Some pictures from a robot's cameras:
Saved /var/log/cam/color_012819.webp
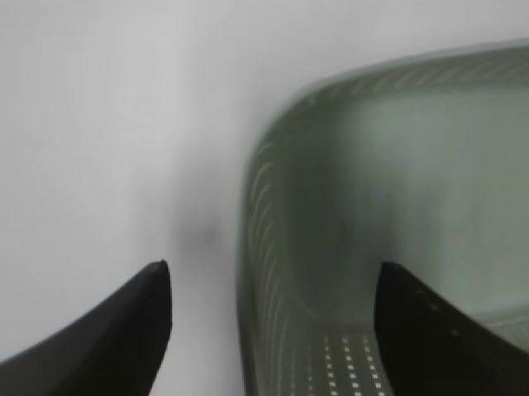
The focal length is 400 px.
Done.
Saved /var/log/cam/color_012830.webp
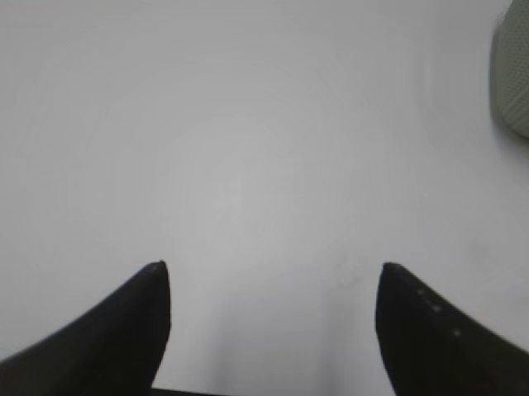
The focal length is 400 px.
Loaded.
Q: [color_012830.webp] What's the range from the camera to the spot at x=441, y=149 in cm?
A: ~34.3 centimetres
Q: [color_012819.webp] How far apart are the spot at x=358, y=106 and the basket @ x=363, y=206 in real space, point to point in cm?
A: ~5.1 centimetres
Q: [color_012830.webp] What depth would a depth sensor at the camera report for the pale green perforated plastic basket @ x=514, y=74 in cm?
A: ~33.1 centimetres
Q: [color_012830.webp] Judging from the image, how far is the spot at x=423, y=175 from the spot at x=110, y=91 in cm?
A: ~28.3 centimetres
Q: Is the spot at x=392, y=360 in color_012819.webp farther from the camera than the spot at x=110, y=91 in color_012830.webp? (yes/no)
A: No
